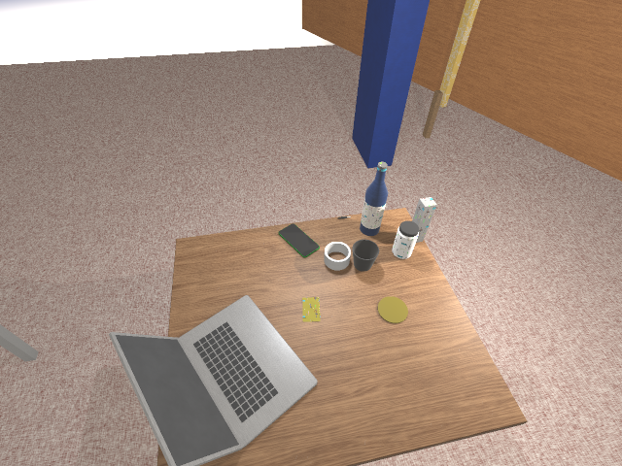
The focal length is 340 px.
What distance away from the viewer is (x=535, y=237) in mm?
2433

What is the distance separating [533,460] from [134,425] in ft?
5.991

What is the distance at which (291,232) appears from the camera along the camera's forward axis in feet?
4.192

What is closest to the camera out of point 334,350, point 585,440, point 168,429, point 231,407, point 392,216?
point 168,429

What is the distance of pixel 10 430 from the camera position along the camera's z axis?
5.148ft

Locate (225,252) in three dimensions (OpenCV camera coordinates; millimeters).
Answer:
(-306, 72, 1218)

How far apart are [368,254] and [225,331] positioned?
53.7cm

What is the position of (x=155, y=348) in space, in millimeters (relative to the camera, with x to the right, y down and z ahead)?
(-400, 295, 869)

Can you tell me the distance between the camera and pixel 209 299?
3.566ft

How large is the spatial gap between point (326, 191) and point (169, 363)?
205.3 centimetres

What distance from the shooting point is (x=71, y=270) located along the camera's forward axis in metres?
2.185

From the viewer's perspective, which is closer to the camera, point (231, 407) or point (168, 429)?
point (168, 429)

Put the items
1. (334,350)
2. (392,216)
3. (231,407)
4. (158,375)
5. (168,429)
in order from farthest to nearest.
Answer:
(392,216) > (334,350) > (231,407) > (158,375) > (168,429)

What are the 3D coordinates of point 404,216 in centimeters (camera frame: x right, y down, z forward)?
(37.5, -6.4, 135.4)

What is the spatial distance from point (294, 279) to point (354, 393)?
403mm

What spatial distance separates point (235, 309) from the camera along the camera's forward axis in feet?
3.449

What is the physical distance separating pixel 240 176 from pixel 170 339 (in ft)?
6.807

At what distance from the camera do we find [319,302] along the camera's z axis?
1084 millimetres

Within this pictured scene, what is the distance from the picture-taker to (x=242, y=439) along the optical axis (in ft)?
2.672

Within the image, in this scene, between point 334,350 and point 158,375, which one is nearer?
point 158,375

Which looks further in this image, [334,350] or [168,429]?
[334,350]

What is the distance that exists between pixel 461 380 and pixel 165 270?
1.860 metres

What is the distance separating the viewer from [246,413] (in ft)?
2.796
